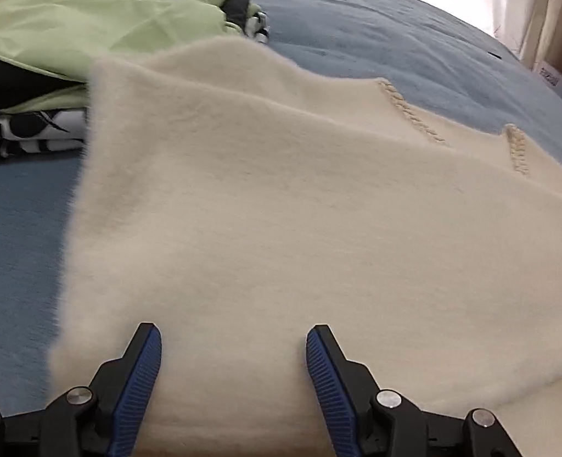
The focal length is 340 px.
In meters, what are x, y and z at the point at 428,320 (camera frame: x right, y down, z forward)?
(0.065, 0.038, 0.134)

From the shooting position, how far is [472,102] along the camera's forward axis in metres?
0.359

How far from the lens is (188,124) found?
0.514 feet

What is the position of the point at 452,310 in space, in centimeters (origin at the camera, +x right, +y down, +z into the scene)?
(8.0, 3.5, 13.9)

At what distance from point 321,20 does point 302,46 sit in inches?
4.85

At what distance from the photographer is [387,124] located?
24.5cm

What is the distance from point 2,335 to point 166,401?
0.084 m

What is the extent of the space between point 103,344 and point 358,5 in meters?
0.694

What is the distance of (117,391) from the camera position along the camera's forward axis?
0.069 m

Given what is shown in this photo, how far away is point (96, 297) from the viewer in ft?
0.357

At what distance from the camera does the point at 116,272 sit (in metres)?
0.116

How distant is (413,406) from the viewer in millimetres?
72

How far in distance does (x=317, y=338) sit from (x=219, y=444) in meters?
0.048

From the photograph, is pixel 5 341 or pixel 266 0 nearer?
pixel 5 341

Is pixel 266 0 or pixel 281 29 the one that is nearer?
pixel 281 29

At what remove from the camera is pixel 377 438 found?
0.066 metres

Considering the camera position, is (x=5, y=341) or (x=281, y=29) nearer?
(x=5, y=341)

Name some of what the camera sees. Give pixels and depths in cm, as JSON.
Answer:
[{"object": "cream fuzzy sweater", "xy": [285, 233], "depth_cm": 14.7}]
